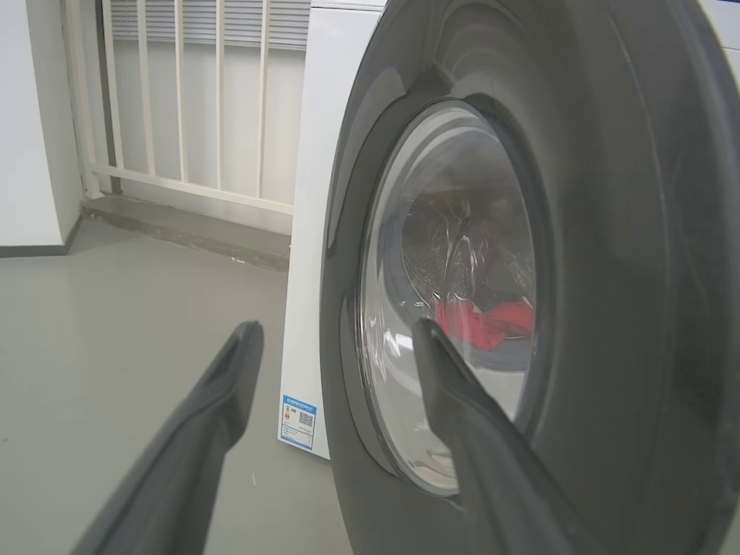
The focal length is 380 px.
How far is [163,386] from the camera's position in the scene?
2.780 feet

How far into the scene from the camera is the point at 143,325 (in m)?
1.070

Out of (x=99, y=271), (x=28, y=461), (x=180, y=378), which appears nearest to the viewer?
(x=28, y=461)

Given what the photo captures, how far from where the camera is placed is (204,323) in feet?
3.738

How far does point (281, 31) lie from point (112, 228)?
1.264 meters

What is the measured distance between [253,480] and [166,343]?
536mm

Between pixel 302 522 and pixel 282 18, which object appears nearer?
pixel 302 522

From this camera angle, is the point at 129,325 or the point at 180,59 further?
the point at 180,59

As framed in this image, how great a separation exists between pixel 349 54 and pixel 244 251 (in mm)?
1271

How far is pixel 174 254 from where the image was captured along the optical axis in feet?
5.294

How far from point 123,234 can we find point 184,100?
72.0cm

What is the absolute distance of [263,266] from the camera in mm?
1624

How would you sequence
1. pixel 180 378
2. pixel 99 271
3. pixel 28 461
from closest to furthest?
pixel 28 461 < pixel 180 378 < pixel 99 271

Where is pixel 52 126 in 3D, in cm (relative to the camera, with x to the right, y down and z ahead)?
(-123.4, -59.5, 135.5)

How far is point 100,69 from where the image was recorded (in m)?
1.582

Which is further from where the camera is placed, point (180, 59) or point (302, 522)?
point (180, 59)

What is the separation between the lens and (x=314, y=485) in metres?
0.674

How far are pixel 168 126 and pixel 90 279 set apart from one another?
76.9 centimetres

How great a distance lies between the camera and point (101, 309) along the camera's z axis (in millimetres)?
1115

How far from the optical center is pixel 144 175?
5.565ft

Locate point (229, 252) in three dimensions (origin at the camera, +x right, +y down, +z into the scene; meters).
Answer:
(-0.625, -0.110, 1.641)

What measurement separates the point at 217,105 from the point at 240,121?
0.367ft

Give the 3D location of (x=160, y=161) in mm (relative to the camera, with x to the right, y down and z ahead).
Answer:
(-972, -540, 1692)
